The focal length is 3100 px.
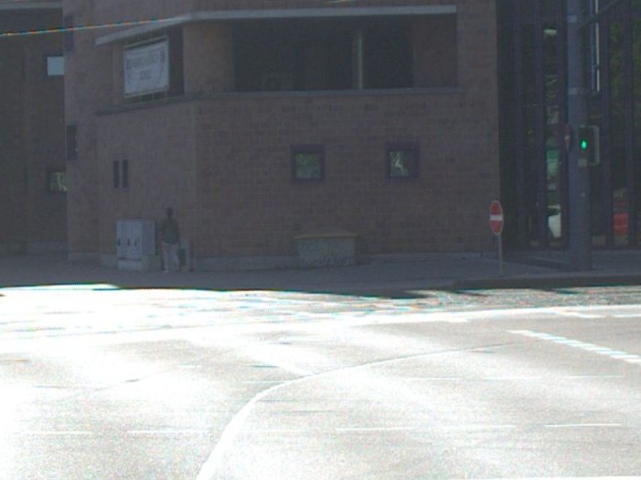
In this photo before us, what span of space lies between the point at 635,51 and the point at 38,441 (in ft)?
194

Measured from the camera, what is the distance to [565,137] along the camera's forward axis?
259 ft

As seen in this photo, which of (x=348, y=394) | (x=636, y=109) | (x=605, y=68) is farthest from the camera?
(x=636, y=109)

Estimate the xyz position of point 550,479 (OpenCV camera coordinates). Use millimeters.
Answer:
(1227, 1272, 16580)

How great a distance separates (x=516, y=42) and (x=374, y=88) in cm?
381

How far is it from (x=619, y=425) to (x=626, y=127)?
2002 inches

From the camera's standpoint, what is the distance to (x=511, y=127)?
78696mm

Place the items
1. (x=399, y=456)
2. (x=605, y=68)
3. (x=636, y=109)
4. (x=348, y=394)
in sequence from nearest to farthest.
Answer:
(x=399, y=456), (x=348, y=394), (x=605, y=68), (x=636, y=109)

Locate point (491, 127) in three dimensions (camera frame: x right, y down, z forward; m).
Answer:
(4.33, -2.84, 78.71)

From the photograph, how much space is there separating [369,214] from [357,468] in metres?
61.4

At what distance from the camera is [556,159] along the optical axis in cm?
7907

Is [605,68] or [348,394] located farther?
[605,68]

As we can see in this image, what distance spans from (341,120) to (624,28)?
10691mm

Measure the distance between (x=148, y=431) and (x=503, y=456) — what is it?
3061 millimetres

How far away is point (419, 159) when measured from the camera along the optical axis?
7922 cm

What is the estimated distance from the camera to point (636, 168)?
7773 centimetres

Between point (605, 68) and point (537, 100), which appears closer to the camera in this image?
point (605, 68)

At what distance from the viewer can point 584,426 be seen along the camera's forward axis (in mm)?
20520

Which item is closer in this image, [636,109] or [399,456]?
[399,456]

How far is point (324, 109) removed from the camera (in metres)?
78.8

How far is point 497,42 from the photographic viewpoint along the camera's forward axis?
78.7 meters

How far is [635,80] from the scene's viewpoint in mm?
77766

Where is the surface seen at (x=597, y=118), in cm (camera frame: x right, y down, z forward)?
(632, -275, 7088)
